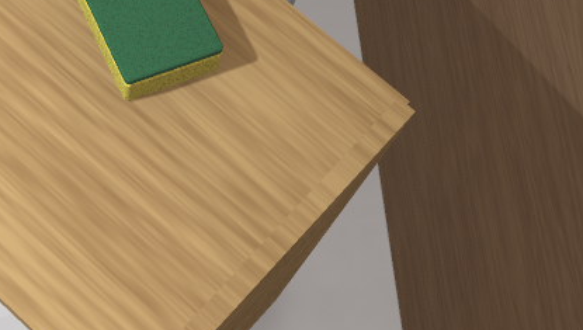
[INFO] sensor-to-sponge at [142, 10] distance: 55.3 centimetres
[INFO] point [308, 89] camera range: 58.7 centimetres
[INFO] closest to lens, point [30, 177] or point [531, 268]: point [30, 177]
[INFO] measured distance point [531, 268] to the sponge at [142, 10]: 86.0 centimetres
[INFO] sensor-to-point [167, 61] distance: 54.2 centimetres
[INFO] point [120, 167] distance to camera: 53.8 centimetres
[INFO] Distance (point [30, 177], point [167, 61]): 11.0 centimetres
